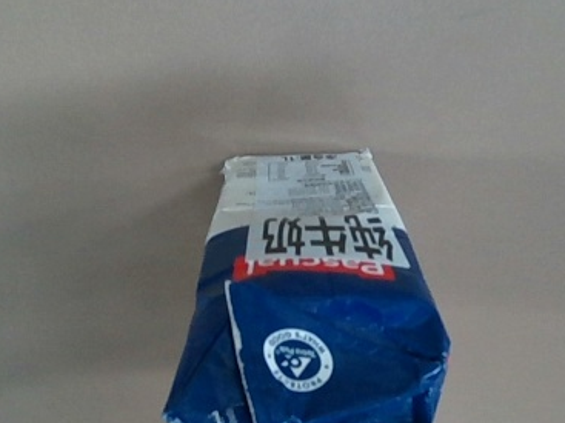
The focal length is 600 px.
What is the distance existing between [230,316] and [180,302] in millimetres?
196

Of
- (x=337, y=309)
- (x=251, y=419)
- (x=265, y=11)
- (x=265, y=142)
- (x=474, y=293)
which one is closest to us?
(x=251, y=419)

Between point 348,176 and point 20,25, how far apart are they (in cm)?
16.8

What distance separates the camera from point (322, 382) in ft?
0.45

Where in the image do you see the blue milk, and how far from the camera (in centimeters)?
(314, 356), 14.2 centimeters

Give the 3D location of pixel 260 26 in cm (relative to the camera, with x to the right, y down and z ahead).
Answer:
(-1.0, -8.7, 29.2)

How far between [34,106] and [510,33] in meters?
0.24

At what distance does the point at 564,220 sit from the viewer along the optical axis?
326 millimetres

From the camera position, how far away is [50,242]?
1.066ft

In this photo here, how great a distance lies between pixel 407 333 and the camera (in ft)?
0.49

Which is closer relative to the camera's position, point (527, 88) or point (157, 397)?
point (527, 88)

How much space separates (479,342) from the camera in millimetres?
350

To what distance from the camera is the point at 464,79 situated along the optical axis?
301 millimetres

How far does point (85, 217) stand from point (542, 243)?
25.2cm

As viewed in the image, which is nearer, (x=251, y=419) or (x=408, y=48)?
(x=251, y=419)

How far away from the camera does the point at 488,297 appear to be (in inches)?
13.42

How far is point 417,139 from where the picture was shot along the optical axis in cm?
31.1

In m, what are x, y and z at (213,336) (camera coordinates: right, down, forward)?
(-0.017, 0.031, 0.146)
